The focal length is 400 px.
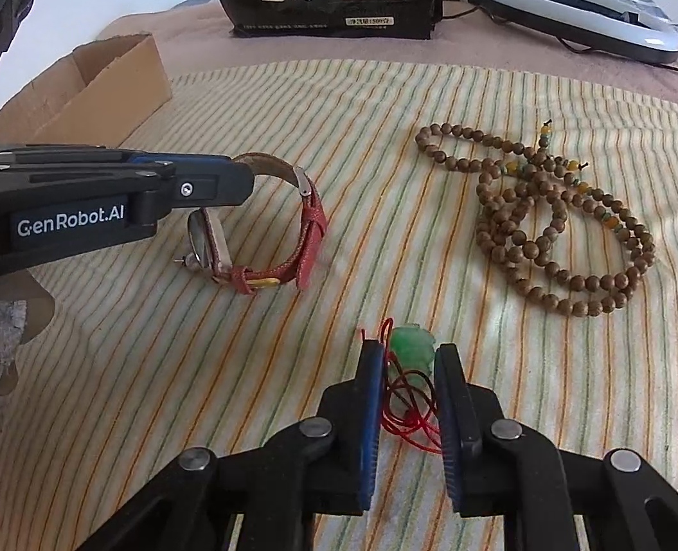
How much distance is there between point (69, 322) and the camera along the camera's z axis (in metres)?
0.177

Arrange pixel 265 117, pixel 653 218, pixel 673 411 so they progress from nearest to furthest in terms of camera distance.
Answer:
pixel 673 411 → pixel 653 218 → pixel 265 117

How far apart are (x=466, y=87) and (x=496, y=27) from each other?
0.511 feet

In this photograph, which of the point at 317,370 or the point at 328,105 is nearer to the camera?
the point at 317,370

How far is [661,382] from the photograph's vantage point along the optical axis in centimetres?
11.3

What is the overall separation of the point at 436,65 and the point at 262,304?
0.224 metres

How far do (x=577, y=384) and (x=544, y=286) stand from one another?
0.044m

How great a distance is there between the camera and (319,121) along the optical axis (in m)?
0.240

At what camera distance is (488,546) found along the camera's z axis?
9.9 centimetres

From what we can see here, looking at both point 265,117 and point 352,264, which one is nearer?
point 352,264

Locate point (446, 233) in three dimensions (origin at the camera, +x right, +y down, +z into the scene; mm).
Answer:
(48, -19, 172)

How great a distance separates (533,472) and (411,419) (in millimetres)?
58

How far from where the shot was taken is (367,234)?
7.03 inches

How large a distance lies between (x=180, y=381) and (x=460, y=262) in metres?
0.128

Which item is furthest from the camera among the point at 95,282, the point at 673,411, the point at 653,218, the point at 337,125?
the point at 337,125

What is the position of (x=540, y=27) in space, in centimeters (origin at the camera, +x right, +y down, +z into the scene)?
(18.3, -23.5, 28.3)

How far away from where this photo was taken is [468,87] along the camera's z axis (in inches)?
9.54

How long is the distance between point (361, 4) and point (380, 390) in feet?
1.140

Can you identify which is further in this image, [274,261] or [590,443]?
[274,261]

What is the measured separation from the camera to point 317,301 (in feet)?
0.537

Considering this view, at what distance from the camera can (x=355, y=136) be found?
22.3cm

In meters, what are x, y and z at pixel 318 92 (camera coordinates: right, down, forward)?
(-0.018, -0.129, 0.261)

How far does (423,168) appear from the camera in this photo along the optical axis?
0.654 feet
